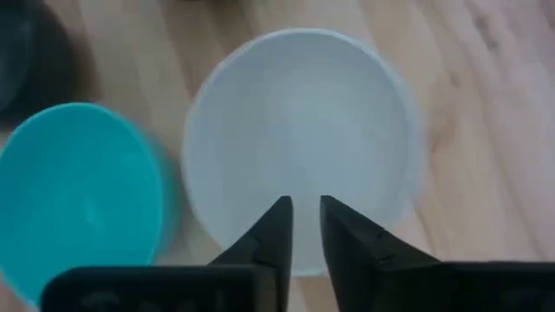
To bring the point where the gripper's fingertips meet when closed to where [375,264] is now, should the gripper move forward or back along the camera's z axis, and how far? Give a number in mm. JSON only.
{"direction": "back", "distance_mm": 50}

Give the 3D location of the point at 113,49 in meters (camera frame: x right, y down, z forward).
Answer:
(-0.171, -0.111, 0.288)

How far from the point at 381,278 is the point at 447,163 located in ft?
0.67

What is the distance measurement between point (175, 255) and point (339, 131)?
0.611 ft

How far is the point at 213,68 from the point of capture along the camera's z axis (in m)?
0.27

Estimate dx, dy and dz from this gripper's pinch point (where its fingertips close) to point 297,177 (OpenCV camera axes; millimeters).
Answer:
(5, -2, 125)

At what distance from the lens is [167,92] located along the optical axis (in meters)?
0.27

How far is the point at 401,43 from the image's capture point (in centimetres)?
23.7

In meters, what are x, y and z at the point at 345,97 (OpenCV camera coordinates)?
(0.053, -0.047, 0.222)

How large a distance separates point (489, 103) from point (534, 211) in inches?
3.46

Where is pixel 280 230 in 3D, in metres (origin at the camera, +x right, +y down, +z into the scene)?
(0.000, 0.019, 0.075)

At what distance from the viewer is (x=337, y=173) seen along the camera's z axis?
0.23 meters

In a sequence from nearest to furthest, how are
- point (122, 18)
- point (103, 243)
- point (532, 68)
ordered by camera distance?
point (532, 68)
point (103, 243)
point (122, 18)

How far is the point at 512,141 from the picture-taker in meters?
0.22

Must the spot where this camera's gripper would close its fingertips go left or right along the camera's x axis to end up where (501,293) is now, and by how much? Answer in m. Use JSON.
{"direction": "right", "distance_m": 0.018}

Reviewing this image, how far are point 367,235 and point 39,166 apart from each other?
27.4 centimetres

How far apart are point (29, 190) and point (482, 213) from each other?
36.6 centimetres

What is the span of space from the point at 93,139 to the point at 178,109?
0.08m

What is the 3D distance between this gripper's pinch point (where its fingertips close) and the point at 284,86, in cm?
13.0

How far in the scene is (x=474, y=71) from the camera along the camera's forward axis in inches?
8.84

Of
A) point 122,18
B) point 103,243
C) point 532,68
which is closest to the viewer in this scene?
point 532,68

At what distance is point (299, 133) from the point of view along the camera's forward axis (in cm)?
23.7

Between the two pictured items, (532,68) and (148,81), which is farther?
(148,81)

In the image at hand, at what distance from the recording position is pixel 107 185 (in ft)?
0.89

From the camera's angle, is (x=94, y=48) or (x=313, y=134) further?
(x=94, y=48)

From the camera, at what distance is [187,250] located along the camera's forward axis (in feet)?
0.85
